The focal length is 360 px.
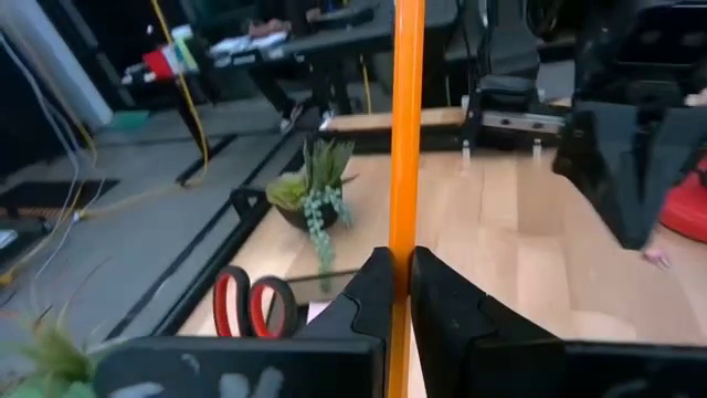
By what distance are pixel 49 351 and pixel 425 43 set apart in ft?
2.826

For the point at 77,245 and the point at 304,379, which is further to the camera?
the point at 77,245

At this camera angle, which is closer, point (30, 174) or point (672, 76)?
point (672, 76)

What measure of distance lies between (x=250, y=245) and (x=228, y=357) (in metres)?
0.522

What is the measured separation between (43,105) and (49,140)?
0.357 metres

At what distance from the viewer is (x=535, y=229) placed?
0.432 metres

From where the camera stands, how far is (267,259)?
49.9 cm

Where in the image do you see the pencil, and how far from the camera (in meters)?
(405,123), 0.094 meters

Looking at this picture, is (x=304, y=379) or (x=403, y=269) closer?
(x=304, y=379)

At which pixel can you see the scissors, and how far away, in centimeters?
(252, 304), 25.2 centimeters

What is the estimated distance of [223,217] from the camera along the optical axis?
2.159 meters

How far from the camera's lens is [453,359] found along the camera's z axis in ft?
0.206

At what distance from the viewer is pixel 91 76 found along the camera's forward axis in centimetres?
398.1

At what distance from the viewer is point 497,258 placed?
1.344ft

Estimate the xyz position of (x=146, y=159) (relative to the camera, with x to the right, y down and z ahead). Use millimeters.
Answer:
(-1921, -392, 3242)

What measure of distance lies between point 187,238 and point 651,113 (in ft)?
7.311

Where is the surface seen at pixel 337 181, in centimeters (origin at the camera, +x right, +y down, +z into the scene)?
(-2.6, -2.9, 49.3)

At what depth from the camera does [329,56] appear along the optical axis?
0.956 meters

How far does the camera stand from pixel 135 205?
258.4 cm
